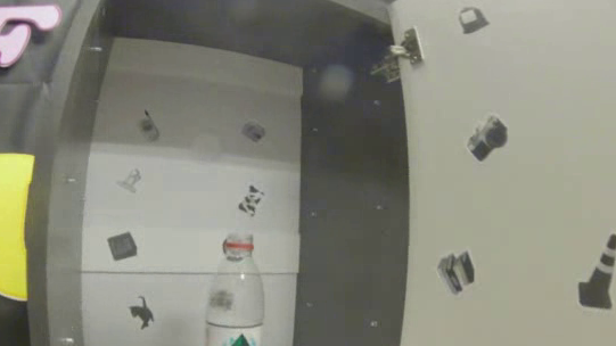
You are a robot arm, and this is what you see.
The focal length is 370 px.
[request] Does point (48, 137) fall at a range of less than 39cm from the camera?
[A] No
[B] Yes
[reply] B
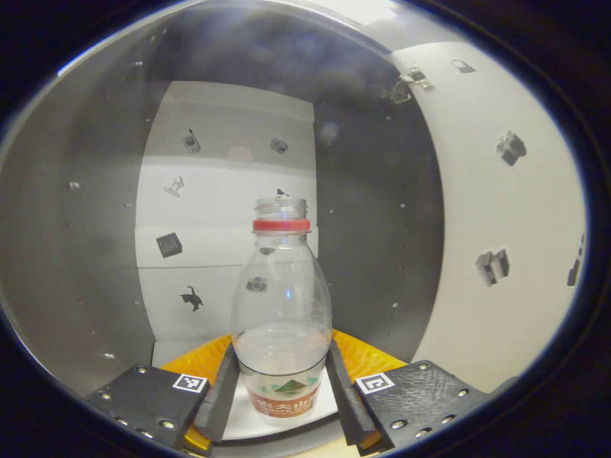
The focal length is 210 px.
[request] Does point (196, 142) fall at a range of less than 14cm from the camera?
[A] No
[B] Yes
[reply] A
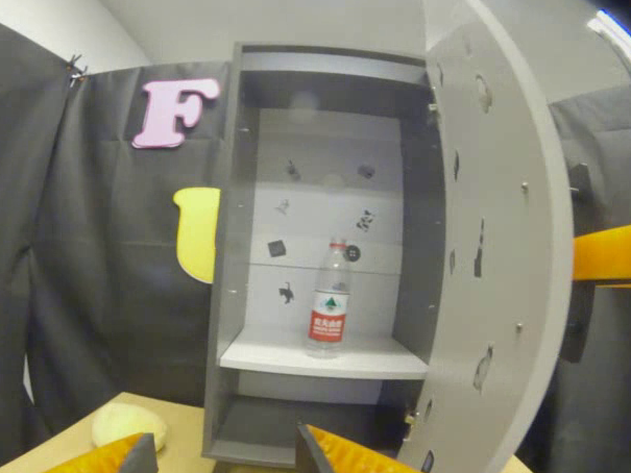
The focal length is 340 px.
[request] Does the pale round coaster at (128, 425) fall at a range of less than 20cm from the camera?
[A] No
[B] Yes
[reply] A
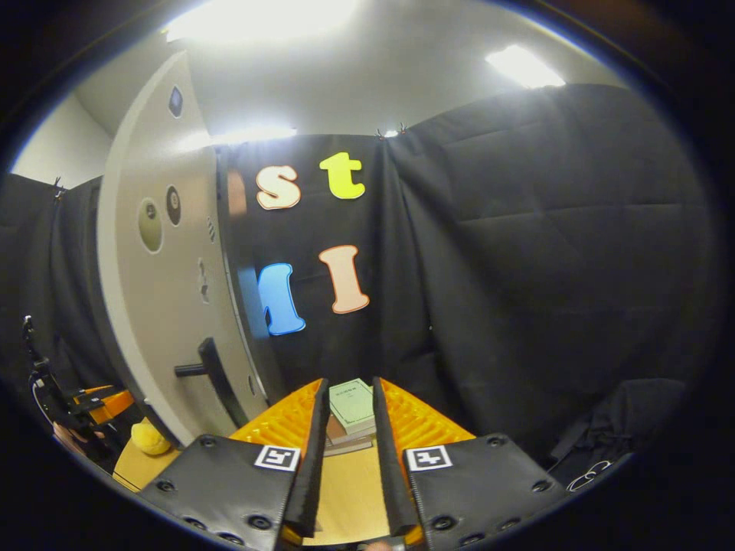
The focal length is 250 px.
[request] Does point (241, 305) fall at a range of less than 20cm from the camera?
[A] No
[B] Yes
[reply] A
